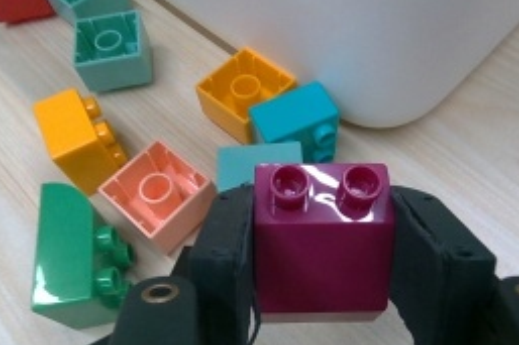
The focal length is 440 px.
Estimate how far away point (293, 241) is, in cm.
9.3
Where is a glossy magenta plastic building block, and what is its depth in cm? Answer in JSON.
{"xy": [322, 239], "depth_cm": 9.3}
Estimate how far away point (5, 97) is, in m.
0.222
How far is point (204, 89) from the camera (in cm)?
19.4
